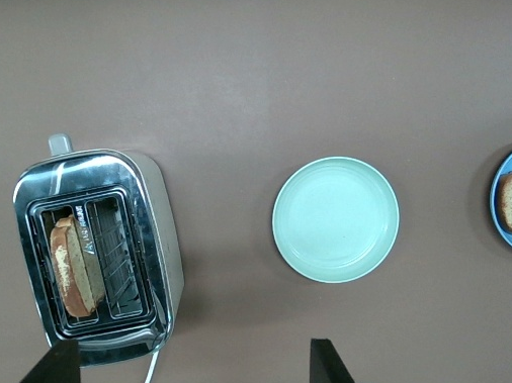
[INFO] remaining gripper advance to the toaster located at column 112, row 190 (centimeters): 27.6
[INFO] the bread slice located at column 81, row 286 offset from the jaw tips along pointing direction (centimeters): 24.5
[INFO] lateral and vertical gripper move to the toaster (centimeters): left by 11.0, then up by 4.8
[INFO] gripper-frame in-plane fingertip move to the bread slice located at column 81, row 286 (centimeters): left by 13.7, then down by 5.2
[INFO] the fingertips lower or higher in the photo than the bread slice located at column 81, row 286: lower
